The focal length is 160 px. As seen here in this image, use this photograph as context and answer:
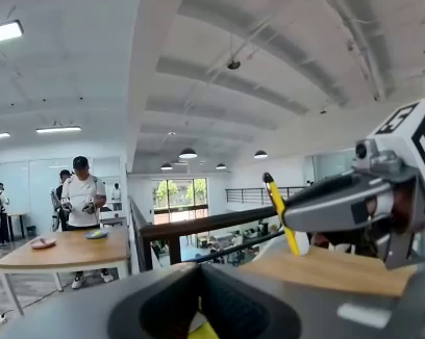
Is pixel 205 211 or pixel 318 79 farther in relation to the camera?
pixel 205 211

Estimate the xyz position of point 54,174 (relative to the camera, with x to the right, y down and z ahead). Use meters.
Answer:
(-4.771, 0.023, 3.436)

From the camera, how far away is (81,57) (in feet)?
6.671

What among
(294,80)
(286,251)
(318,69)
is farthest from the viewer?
(294,80)

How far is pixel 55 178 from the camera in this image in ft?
11.324

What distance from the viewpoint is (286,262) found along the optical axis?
30.15 inches

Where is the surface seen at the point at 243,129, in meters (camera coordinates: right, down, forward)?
(1.365, -1.722, 6.682)

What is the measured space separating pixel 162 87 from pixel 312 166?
6822 millimetres

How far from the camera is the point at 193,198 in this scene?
657.8 centimetres

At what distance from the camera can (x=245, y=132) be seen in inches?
276.55

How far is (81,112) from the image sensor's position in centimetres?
359.9

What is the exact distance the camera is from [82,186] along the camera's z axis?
4.987 ft

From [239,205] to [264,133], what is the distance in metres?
3.465

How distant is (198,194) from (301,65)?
565.4 centimetres

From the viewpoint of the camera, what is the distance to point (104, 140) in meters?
4.484

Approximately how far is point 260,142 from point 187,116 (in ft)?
11.950

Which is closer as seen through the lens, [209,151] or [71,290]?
[71,290]
